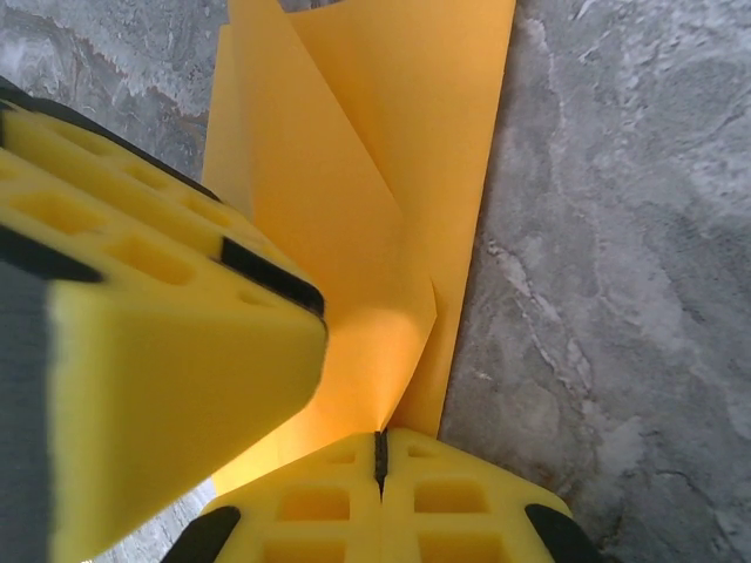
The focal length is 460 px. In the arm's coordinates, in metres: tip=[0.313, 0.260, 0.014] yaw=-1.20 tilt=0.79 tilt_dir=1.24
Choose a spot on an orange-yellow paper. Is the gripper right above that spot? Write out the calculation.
Orange-yellow paper: at (366, 99)
Where the gripper would land: (382, 455)
Gap right in the picture ≈ -0.001 m
Gap up in the picture ≈ 0.074 m
Picture right, in the arm's axes = (cos(yaw), sin(yaw)) = (cos(-1.20), sin(-1.20)) = (0.362, -0.932)
Picture up, in the arm's axes = (-sin(yaw), cos(yaw)) = (0.932, 0.362)
Move = gap right × picture right + gap up × picture up = -0.001 × (0.362, -0.932) + 0.074 × (0.932, 0.362) = (0.069, 0.028) m
New position = tip + move = (0.313, 0.260) + (0.069, 0.028) = (0.382, 0.288) m
Length of the move = √(0.069² + 0.028²) = 0.074 m
Lined up (within 0.02 m)? 0.074 ≥ 0.02, so no
